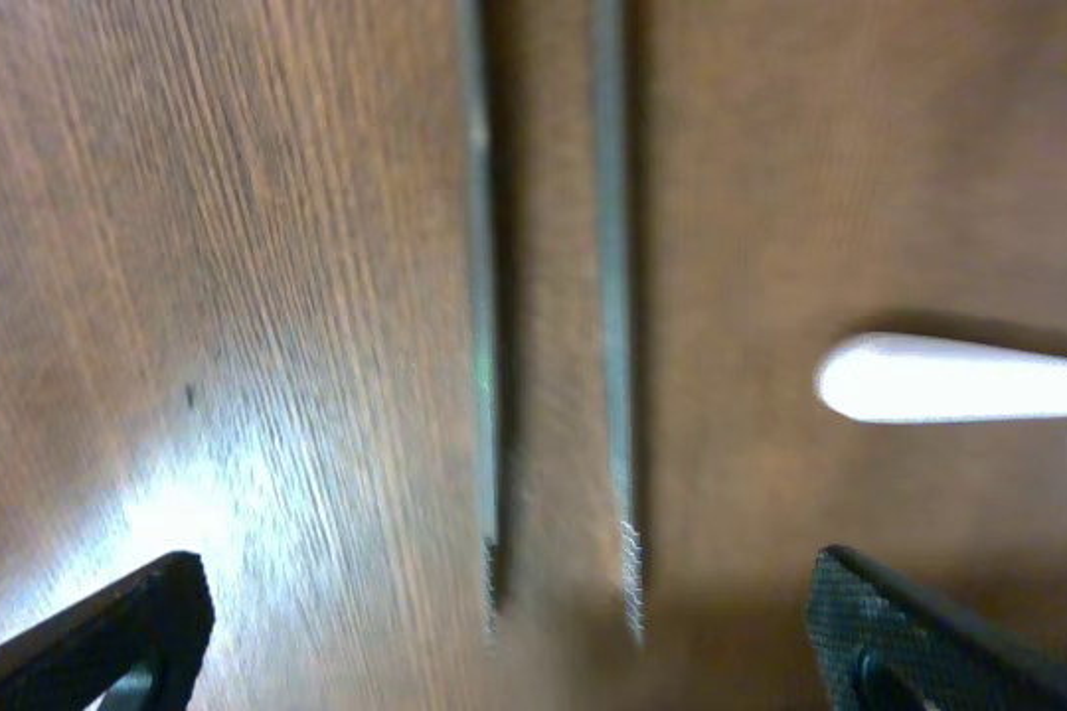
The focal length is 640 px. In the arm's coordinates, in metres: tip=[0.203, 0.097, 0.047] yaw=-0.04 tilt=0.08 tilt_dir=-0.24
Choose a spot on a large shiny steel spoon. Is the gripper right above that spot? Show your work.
Large shiny steel spoon: pixel (896, 378)
Where the gripper would land: (488, 390)
Gap right in the picture ≈ 0.097 m
Gap up in the picture ≈ 0.001 m
Picture right, in the arm's axes = (cos(yaw), sin(yaw)) = (cos(-0.04), sin(-0.04)) = (0.999, -0.040)
Picture up, in the arm's axes = (-sin(yaw), cos(yaw)) = (0.040, 0.999)
Move = gap right × picture right + gap up × picture up = 0.097 × (0.999, -0.040) + 0.001 × (0.040, 0.999) = (0.097, -0.003) m
New position = tip + move = (0.203, 0.097) + (0.097, -0.003) = (0.300, 0.094) m
Distance to move = √(0.097² + (-0.003)²) = 0.097 m
Lined up (within 0.02 m)? 0.097 ≥ 0.02, so no
